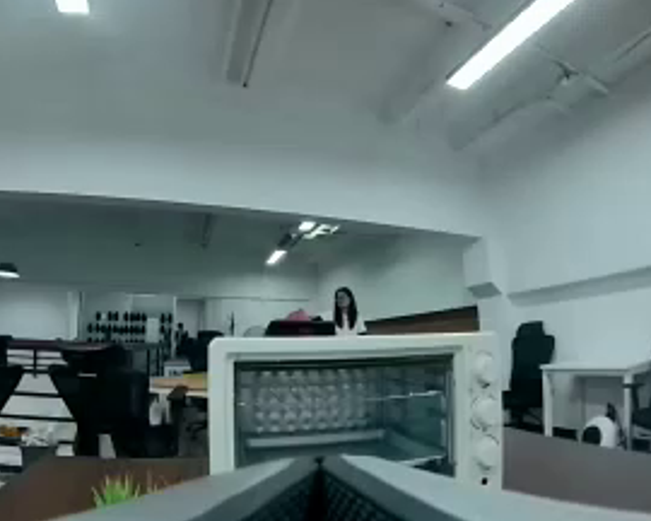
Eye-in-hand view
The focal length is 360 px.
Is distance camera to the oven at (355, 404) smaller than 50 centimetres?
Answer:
no
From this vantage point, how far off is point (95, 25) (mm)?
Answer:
2158 millimetres
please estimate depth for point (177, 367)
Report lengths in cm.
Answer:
355.9 centimetres
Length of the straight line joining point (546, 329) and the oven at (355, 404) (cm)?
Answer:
316.0 centimetres
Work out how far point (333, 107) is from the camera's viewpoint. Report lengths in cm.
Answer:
326.2 centimetres
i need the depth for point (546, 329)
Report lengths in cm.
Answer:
310.9 centimetres
